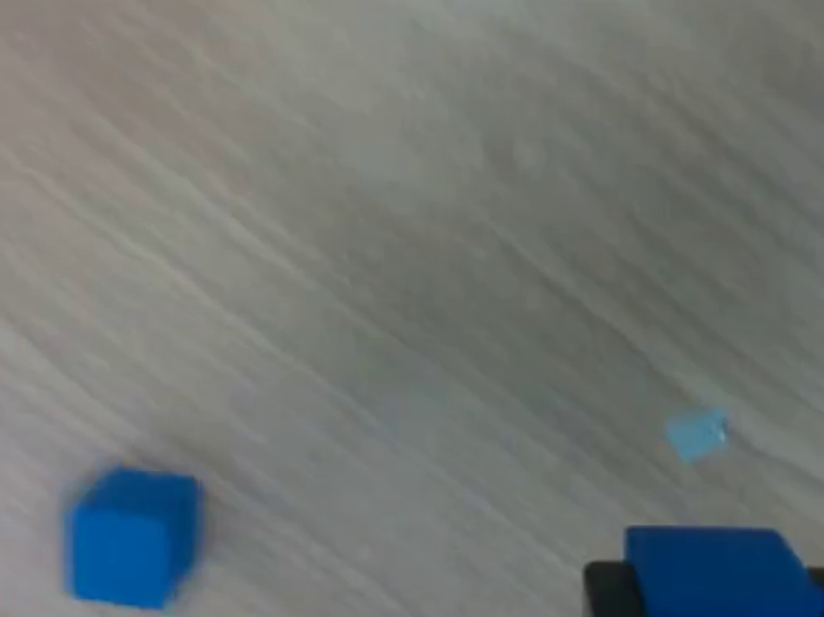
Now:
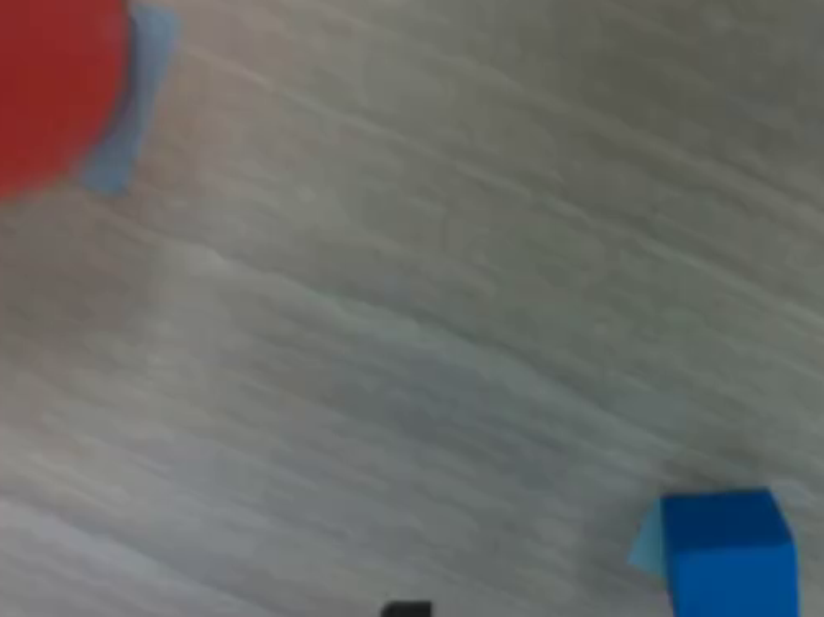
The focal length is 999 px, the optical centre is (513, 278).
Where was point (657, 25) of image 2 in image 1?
[149, 60]
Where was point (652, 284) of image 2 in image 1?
[121, 278]
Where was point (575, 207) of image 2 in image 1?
[63, 198]
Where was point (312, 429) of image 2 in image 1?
out of view
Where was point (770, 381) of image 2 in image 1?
[211, 382]
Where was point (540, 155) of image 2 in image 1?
[39, 147]
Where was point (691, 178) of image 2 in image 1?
[165, 194]
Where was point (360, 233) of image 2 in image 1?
out of view
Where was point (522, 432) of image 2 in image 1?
out of view
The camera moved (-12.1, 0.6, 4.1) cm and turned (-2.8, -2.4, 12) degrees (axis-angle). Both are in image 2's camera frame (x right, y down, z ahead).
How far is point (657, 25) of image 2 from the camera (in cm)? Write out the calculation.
Same point in image 1: (149, 60)
Lens distortion: small
With the camera's turn undone = (149, 60) rotated by (2.8, 2.4, -12) degrees = (150, 88)
Parallax in x = 150 - 657 = -507 px
Pixels from centre = 150 - 513 = -363 px
Depth = (focal length * move right - pixels from centre * move ahead) / parallax = (999 * (-12.1) - (-363) * 4.1) / (-507) = (-12087.9 - (-1488.3)) / (-507) = -10599.6 / (-507) = 20.9 cm
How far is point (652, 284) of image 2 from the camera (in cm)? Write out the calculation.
Same point in image 1: (121, 278)
Lens distortion: small
With the camera's turn undone = (121, 278) rotated by (2.8, 2.4, -12) degrees = (172, 306)
Parallax in x = 172 - 652 = -480 px
Pixels from centre = 172 - 513 = -341 px
Depth = (focal length * move right - pixels from centre * move ahead) / parallax = (999 * (-12.1) - (-341) * 4.1) / (-480) = (-12087.9 - (-1398.1)) / (-480) = -10689.8 / (-480) = 22.3 cm
